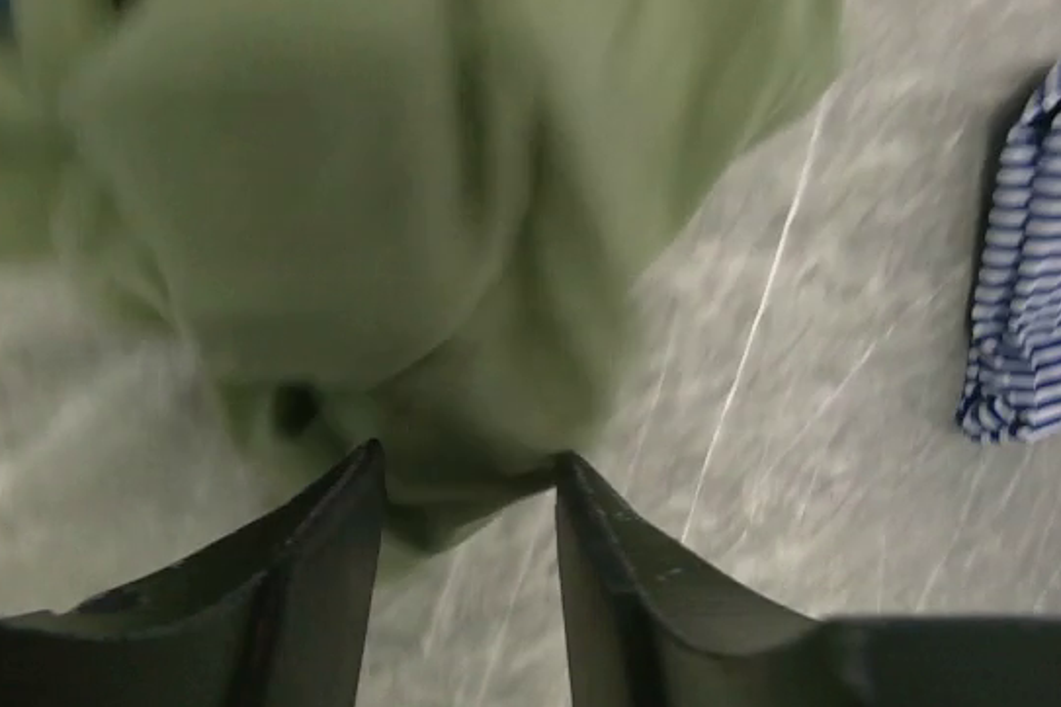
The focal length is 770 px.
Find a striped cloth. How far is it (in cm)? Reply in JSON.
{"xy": [1046, 366], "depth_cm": 38.5}
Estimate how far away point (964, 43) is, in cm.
33.4
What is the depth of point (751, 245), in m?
0.293
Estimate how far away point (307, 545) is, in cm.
9.5
